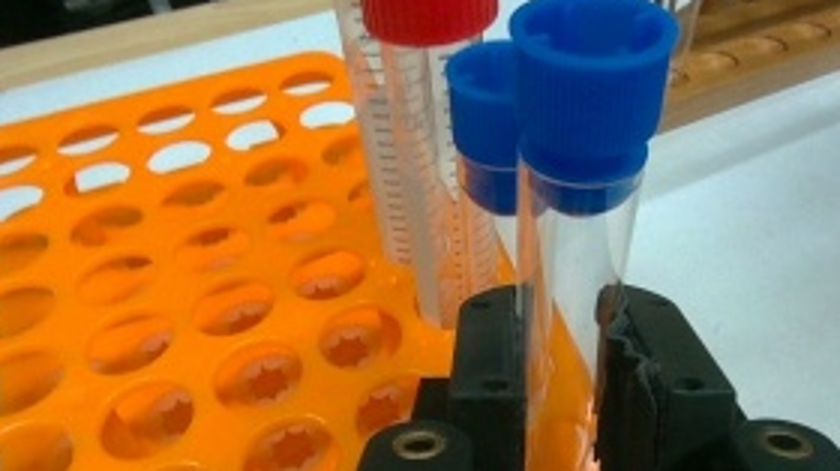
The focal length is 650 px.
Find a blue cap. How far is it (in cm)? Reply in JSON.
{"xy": [481, 64], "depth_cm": 7.6}
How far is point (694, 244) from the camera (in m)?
0.23
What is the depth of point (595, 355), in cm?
8.0
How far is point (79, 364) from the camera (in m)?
0.14
